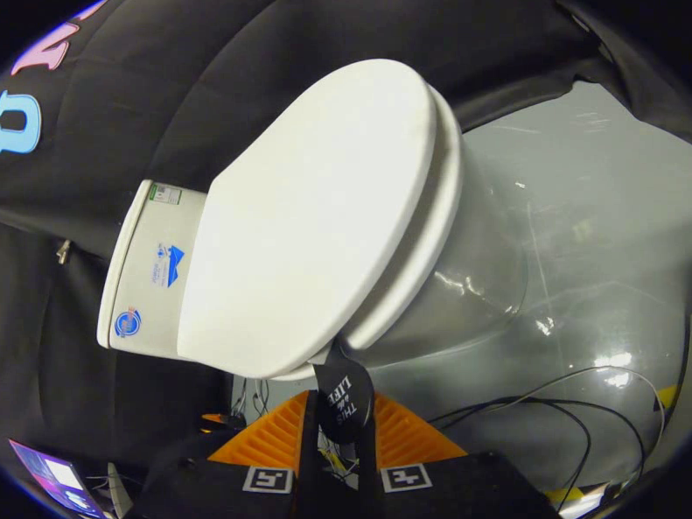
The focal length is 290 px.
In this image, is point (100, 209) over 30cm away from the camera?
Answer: yes
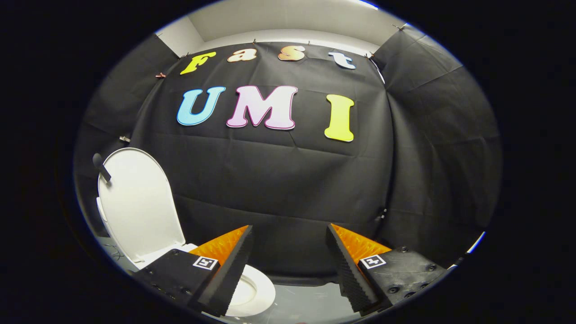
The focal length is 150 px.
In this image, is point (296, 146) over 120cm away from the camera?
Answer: no
